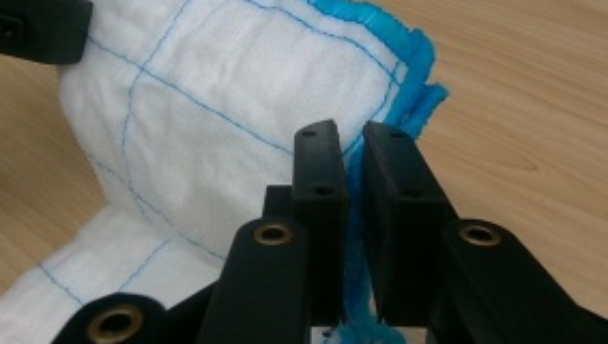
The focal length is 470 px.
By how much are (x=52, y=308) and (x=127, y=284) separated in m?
0.030

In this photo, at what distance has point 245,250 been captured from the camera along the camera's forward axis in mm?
67

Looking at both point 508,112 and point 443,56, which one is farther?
point 443,56

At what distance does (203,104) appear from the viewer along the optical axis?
0.113 metres

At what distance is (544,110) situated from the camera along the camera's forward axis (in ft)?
0.830

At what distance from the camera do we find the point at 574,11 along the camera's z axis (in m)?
0.309

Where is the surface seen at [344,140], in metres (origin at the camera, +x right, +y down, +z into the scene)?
(0.009, -0.007, 0.099)

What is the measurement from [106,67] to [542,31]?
0.899 feet

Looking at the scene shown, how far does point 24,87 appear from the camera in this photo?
28.7cm

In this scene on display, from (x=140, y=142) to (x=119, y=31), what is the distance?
36mm

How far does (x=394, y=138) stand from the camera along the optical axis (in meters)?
0.090

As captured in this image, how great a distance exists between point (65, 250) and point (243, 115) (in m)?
0.142

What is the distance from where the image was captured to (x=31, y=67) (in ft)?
0.979

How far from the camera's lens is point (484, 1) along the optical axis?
1.060 feet

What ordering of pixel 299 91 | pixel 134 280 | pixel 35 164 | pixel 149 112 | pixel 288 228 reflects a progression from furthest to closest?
1. pixel 35 164
2. pixel 134 280
3. pixel 149 112
4. pixel 299 91
5. pixel 288 228

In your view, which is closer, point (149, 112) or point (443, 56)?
point (149, 112)

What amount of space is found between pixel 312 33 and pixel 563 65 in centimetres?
23.3

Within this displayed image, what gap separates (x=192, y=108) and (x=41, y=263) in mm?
131

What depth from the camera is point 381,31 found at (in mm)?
97

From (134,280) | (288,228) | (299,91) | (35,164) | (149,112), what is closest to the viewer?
(288,228)

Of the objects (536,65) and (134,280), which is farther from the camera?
(536,65)

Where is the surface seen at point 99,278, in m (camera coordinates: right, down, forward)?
(-0.083, 0.043, 0.192)

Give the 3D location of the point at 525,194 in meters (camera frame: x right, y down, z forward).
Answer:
(0.104, 0.010, 0.220)
